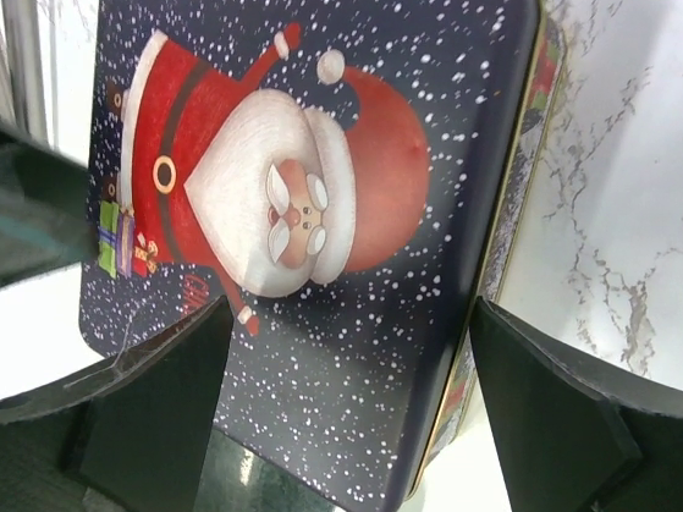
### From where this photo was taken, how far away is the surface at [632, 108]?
about 0.14 meters

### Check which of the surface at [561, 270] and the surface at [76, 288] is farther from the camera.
the surface at [76, 288]

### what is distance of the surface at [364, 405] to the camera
about 0.15 meters

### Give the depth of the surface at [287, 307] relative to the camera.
about 0.15 meters

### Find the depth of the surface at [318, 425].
about 0.15 meters

